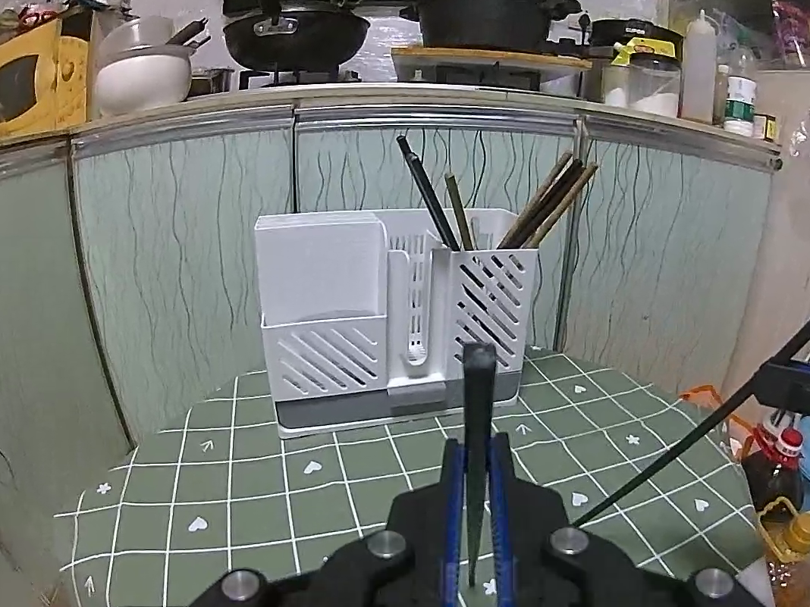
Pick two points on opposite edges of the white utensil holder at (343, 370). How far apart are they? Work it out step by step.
Actual span: about 23.7 cm
Edge pixels: (262, 333), (534, 291)
Span in the image = sqrt((534 - 262)^2 + (333 - 291)^2) = 275 px
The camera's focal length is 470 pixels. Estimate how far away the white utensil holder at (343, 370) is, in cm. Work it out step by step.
Distance = focal length * actual span / span in the image = 470 * 23.7 / 275 = 40.5 cm
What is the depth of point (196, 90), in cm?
72.6
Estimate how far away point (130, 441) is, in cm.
81.8
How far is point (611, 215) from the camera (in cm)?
74.0
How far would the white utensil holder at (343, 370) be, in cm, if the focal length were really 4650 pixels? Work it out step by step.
Distance = focal length * actual span / span in the image = 4650 * 23.7 / 275 = 400.7 cm
